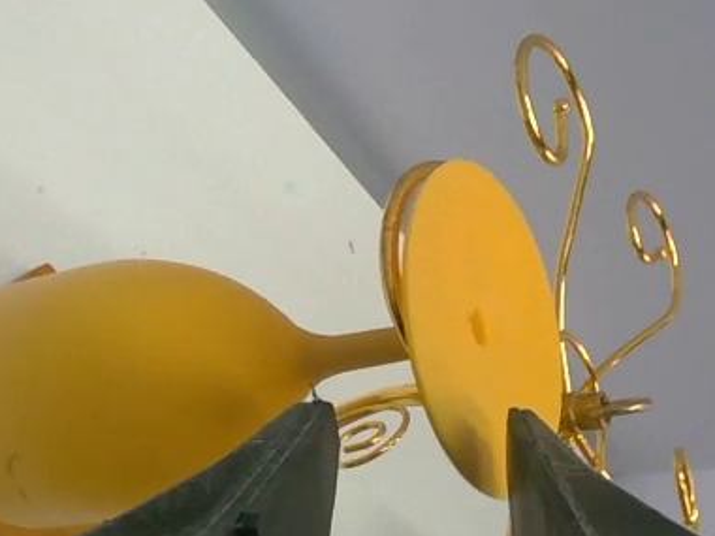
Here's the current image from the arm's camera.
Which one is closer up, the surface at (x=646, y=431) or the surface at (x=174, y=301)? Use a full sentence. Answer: In the depth comparison of the surface at (x=646, y=431) and the surface at (x=174, y=301), the closer one is the surface at (x=174, y=301).
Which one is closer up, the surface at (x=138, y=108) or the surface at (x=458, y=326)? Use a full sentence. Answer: In the depth comparison of the surface at (x=138, y=108) and the surface at (x=458, y=326), the closer one is the surface at (x=458, y=326).
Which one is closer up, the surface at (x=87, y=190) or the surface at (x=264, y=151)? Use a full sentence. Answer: In the depth comparison of the surface at (x=87, y=190) and the surface at (x=264, y=151), the closer one is the surface at (x=87, y=190).
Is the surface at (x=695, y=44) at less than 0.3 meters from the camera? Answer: no
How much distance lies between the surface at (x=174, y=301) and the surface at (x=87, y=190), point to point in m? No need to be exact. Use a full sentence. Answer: The vector from the surface at (x=174, y=301) to the surface at (x=87, y=190) has a length of 0.33 meters.
